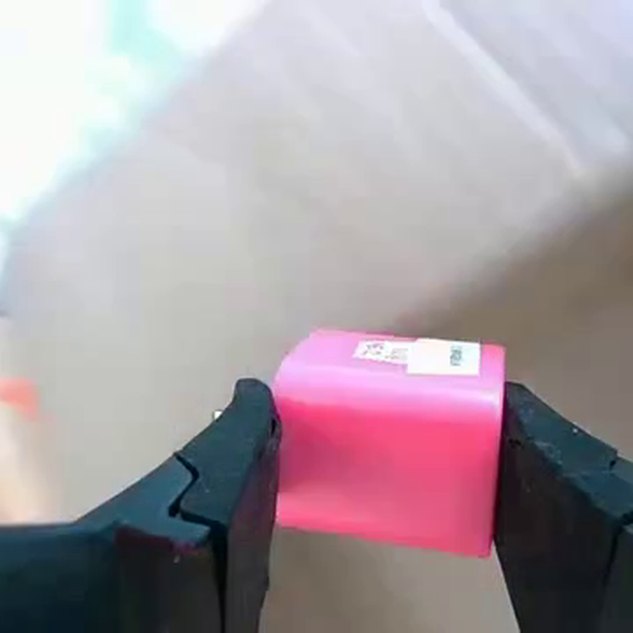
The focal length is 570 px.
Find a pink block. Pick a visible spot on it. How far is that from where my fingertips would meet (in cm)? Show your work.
Where the fingertips would meet: at (387, 414), depth: about 10.9 cm
Pink block: at (391, 429), depth: about 9.8 cm
Forward = object depth - fingertip depth = 9.8 - 10.9 = -1.1 cm
Right of the fingertips: about 0.0 cm
Down from the fingertips: about 0.1 cm
Straight-line distance = sqrt(forward^2 + right^2 + down^2) = sqrt((-1.1)^2 + 0.0^2 + 0.1^2) = 1.1 cm
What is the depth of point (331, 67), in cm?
31.1
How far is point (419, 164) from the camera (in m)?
0.282
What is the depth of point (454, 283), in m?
0.267
